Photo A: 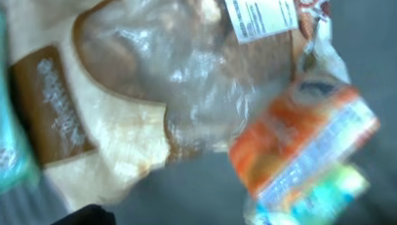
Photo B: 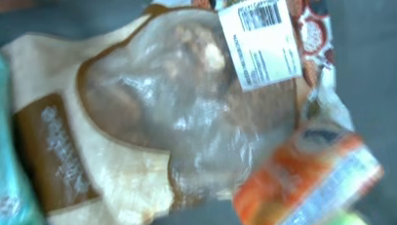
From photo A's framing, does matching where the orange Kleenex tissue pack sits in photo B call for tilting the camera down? No.
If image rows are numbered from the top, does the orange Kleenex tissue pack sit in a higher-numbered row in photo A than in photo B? No.
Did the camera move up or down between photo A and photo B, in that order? Up.
